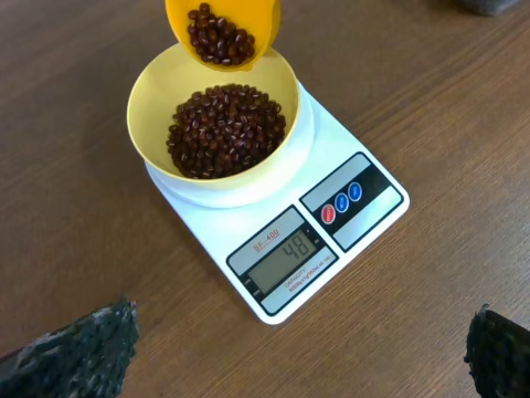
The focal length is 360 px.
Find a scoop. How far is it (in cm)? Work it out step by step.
Position in the image: (246, 18)
Edges: (176, 35), (276, 35)
Apparent size = 276 − 176 = 100 px
True size ≈ 6.0 cm
Distance = focal length × true size / apparent size = 360 × 6.0 / 100 = 21.6 cm
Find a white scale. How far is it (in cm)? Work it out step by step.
Position in the image: (283, 241)
Edges: (206, 250), (351, 134)
Apparent size = √((351 − 206)² + (250 − 134)²) = 186 px
True size ≈ 15.1 cm
Distance = focal length × true size / apparent size = 360 × 15.1 / 186 = 29.2 cm
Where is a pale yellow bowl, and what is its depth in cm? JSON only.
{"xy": [176, 76], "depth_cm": 27.7}
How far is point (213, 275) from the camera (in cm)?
28.8
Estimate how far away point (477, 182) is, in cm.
31.5
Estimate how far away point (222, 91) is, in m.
0.29
